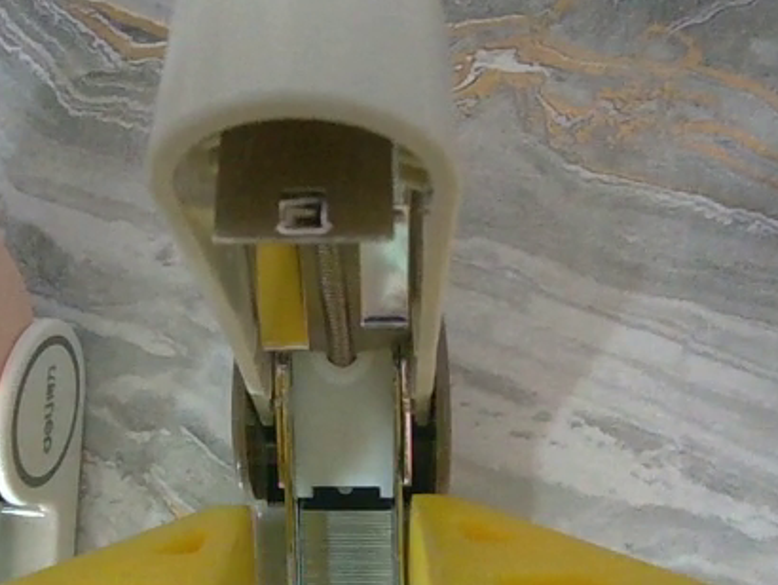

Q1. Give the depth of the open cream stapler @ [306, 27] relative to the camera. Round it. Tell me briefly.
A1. Looks like 5 centimeters.

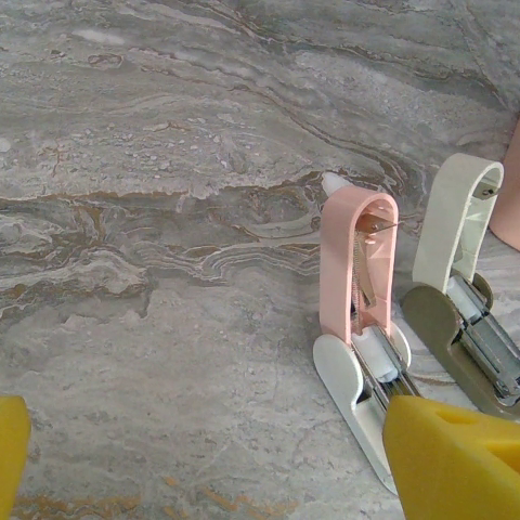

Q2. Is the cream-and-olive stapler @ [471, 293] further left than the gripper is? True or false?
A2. false

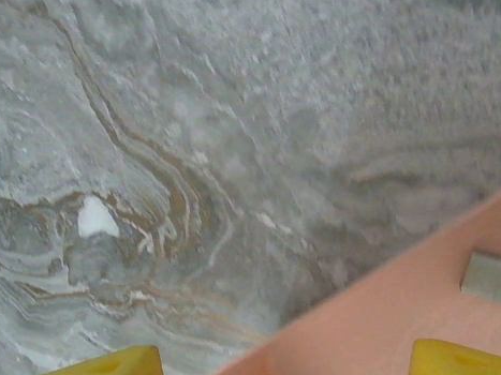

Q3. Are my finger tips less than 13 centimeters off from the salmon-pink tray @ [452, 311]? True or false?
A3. true

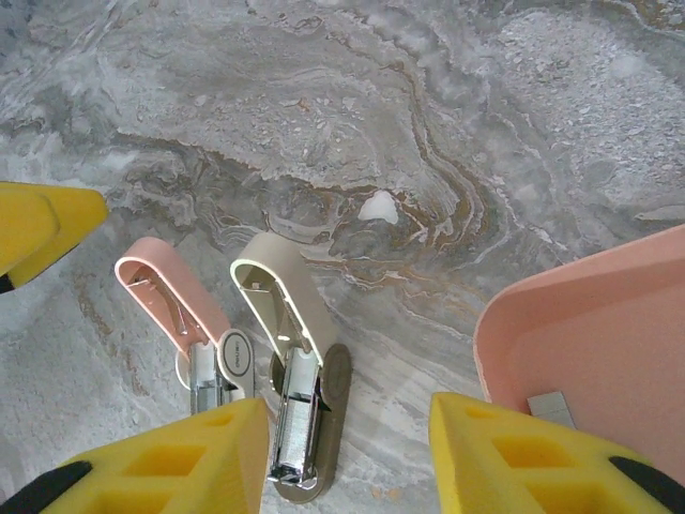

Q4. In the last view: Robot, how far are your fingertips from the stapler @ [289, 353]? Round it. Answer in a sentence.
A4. Distance is 9 centimeters.

